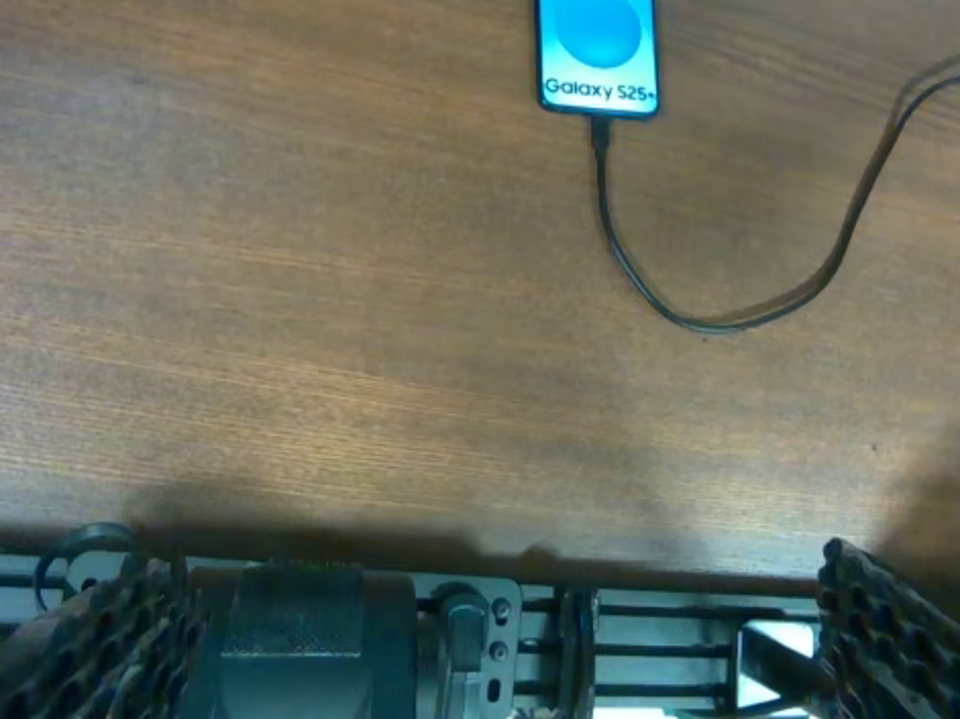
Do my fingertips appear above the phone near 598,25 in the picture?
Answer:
no
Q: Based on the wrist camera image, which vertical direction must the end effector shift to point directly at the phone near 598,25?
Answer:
up
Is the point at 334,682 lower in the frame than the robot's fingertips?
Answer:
yes
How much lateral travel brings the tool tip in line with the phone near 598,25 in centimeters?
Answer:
5.0 right
